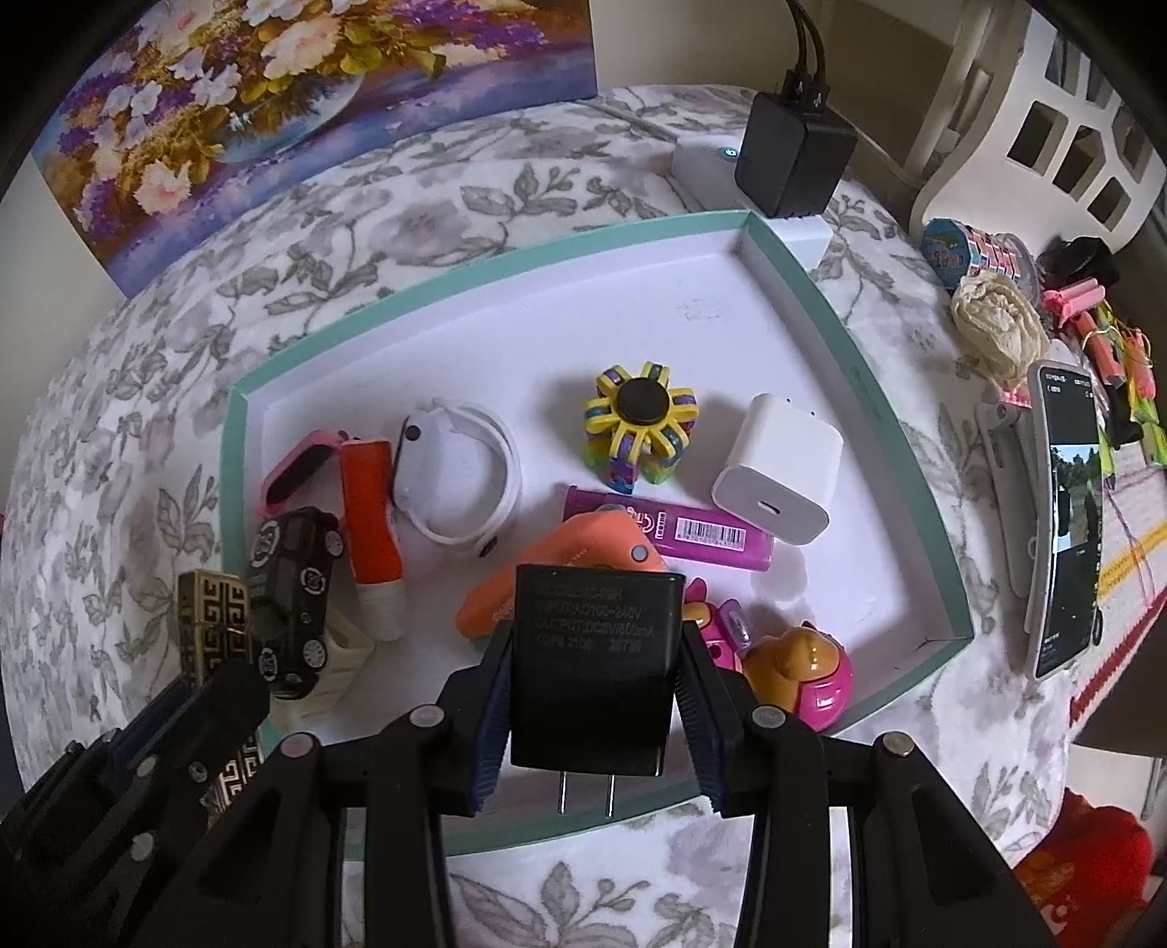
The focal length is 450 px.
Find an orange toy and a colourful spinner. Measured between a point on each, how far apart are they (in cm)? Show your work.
Orange toy: at (602, 538), depth ≈ 14.1 cm
Colourful spinner: at (638, 426), depth ≈ 14.3 cm
Gap across the image ≈ 3.8 cm
Depth gap = 14.3 − 14.1 = 0.2 cm
Straight-line distance = √(gap across the image² + depth gap²) = √(3.8² + 0.2²) = 3.8 cm
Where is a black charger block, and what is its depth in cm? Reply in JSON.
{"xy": [792, 162], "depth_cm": 14.7}
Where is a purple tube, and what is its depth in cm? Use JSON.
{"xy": [699, 534], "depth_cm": 16.2}
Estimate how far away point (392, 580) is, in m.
0.154
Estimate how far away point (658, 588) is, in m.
0.104
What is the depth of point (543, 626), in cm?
10.4
